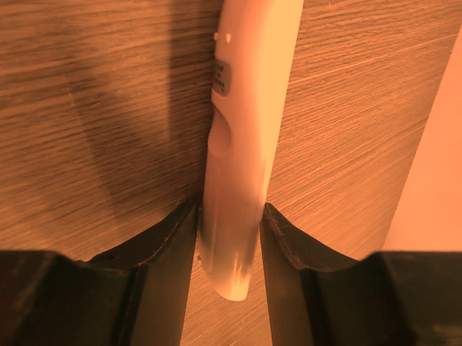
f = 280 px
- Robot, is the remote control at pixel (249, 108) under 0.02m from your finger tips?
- No
